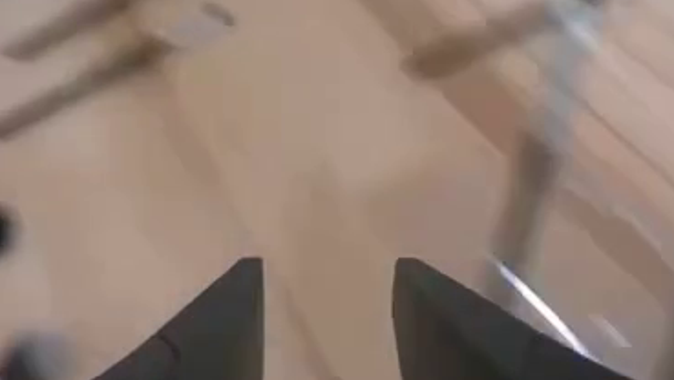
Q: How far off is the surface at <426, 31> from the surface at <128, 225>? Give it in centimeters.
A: 17.9 cm
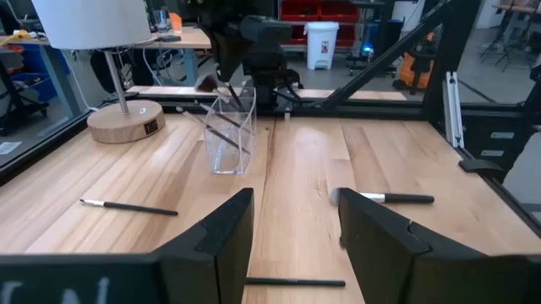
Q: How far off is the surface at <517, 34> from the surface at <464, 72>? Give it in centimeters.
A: 117.5 cm
